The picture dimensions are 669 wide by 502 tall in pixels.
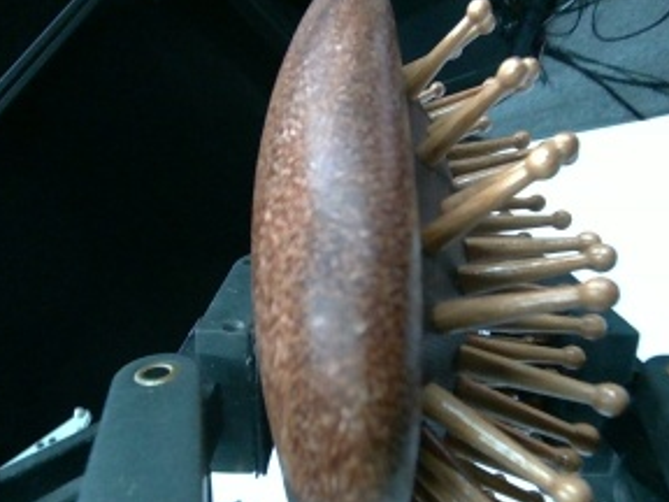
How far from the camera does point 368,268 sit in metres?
0.06

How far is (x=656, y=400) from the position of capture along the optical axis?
66 millimetres

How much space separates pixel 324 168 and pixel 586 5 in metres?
1.90

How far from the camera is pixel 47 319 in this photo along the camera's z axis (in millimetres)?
1124

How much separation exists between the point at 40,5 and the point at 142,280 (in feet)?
2.08

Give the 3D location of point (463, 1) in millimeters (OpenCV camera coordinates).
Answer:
(373, -721, 1447)

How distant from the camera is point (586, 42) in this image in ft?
4.91

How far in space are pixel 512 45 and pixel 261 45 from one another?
78.0cm

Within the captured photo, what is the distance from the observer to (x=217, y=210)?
1.41m

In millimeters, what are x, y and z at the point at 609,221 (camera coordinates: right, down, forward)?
(200, -21, 360)

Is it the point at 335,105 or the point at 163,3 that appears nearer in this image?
the point at 335,105

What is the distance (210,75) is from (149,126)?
0.768 ft

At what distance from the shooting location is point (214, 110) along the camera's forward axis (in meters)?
1.38

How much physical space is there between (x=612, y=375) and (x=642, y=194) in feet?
1.12

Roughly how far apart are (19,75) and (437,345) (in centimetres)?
122.4

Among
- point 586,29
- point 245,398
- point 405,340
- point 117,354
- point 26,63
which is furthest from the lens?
point 586,29

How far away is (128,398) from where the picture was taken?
67 mm

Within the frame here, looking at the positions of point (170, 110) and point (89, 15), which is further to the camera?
point (170, 110)

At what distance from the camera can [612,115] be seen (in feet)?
4.23

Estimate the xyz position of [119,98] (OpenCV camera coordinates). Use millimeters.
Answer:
(-507, -360, 1207)

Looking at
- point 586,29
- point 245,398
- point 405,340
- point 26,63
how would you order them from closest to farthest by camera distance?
point 405,340
point 245,398
point 26,63
point 586,29

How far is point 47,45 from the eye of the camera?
42.21 inches
